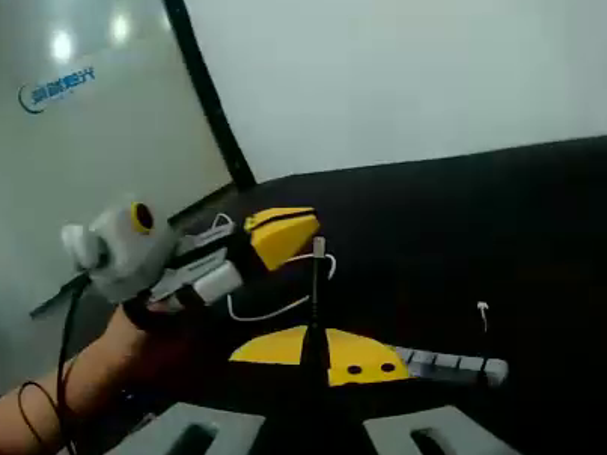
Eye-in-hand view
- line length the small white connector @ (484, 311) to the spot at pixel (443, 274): 6.6 centimeters
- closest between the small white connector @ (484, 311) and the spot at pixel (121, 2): The small white connector @ (484, 311)
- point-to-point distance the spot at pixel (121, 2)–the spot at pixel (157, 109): 39.7 centimeters
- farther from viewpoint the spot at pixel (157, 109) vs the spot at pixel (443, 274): The spot at pixel (157, 109)
